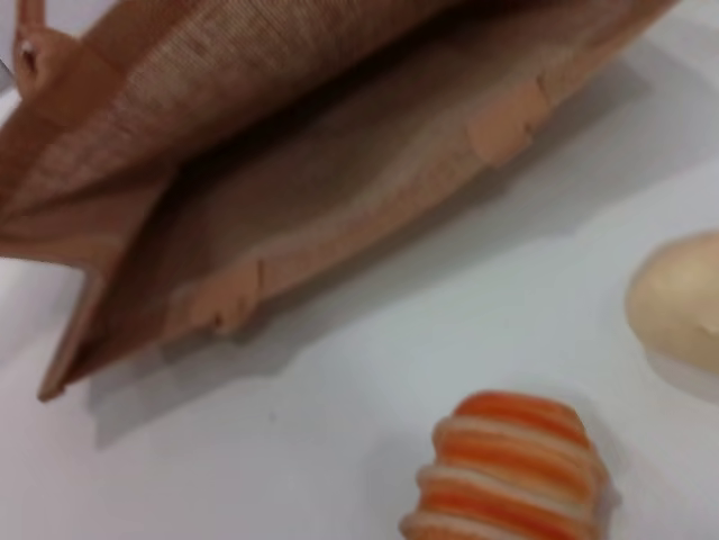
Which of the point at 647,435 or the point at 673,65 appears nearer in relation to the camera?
the point at 647,435

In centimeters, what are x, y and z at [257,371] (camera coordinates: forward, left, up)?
(33.8, 5.4, -5.0)

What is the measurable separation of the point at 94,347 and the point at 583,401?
0.257m

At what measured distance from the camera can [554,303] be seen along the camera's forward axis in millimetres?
301

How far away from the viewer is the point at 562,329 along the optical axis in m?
0.291

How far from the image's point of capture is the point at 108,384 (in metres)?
0.371

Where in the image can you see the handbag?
(338, 169)

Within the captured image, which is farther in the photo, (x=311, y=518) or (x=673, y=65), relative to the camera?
(x=673, y=65)

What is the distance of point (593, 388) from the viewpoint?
27.0cm

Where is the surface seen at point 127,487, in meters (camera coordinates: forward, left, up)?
(0.321, 0.112, -0.101)

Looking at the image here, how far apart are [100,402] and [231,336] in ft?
0.256

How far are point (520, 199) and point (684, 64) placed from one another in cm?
12.1

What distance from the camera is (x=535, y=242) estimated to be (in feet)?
1.073

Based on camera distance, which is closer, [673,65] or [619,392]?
[619,392]

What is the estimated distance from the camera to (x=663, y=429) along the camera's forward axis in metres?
0.250

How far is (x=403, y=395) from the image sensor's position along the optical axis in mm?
299

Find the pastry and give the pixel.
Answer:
(680, 297)

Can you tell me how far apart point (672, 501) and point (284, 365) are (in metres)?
0.179

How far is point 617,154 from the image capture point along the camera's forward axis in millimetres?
345

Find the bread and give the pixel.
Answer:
(511, 474)
